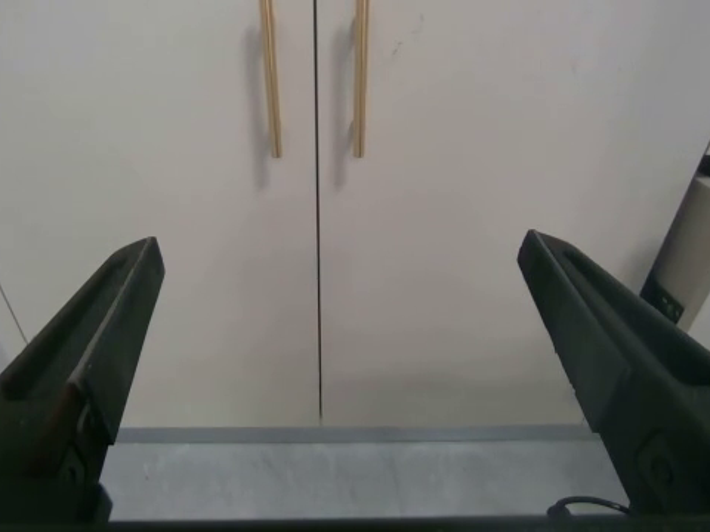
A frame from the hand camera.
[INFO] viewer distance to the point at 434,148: 53 centimetres
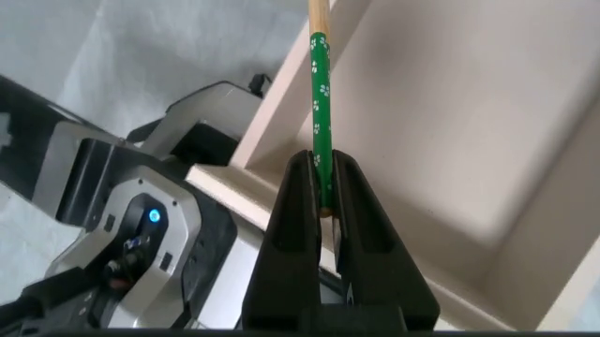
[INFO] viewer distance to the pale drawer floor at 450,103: 42 centimetres
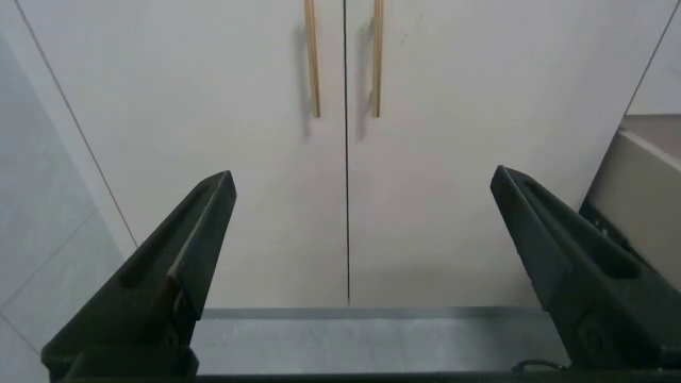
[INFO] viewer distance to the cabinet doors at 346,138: 54 centimetres
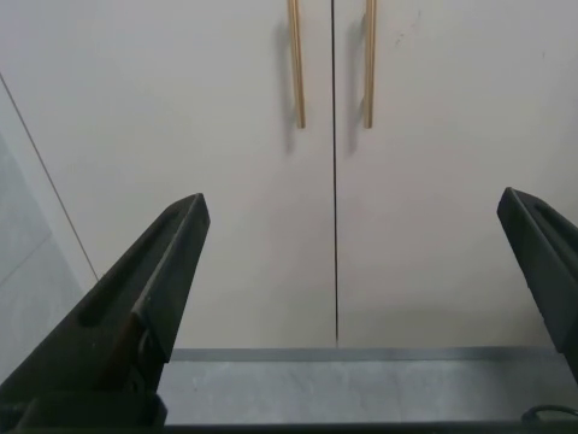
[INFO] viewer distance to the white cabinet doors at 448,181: 54 centimetres
